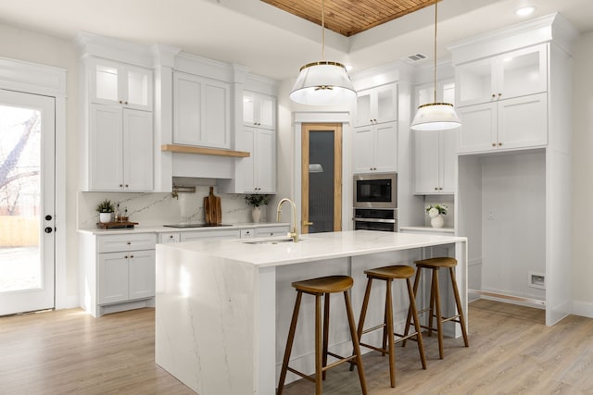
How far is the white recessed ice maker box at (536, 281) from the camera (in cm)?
485.2
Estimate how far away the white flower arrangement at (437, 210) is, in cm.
527.0
